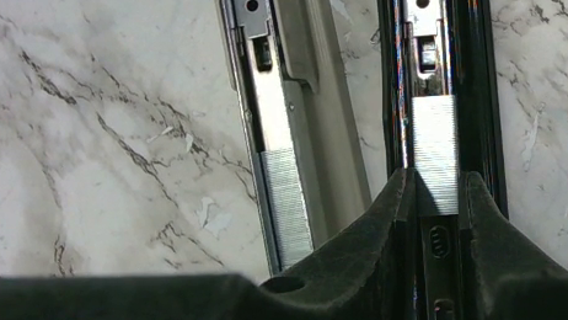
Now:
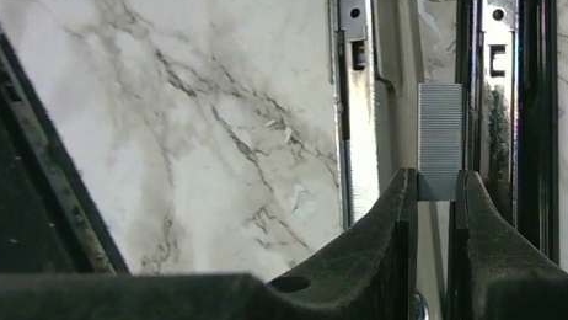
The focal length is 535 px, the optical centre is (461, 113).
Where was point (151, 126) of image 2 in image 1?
[26, 140]
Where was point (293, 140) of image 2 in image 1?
[195, 148]
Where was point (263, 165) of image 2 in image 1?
[164, 178]
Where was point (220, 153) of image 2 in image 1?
[113, 167]
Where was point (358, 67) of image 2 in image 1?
[263, 67]
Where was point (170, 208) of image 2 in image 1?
[60, 232]
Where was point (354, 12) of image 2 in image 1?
[251, 5]
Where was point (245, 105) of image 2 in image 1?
[136, 111]
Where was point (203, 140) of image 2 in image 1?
[91, 154]
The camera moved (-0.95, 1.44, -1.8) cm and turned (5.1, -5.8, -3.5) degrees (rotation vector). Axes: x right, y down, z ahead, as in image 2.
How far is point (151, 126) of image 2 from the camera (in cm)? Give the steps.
In image 1: (26, 140)
Lens distortion: too large to triangulate
Depth ≈ 24.1 cm
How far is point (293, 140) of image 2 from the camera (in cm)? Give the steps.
In image 1: (195, 148)
Lens distortion: small
Corrected for the turn = (195, 148) rotated by (-5.1, 5.8, 3.5) degrees = (255, 179)
Shift in y = 179 − 140 = 39 px
Pixels from centre = 179 − 113 = 66 px
Depth = (focal length × move down − pixels from centre × move ahead) ÷ shift = (535 × 1.44 − 66 × (-1.8)) ÷ 39 = (770.4 − (-118.8)) ÷ 39 = 889.2 ÷ 39 = 22.8 cm
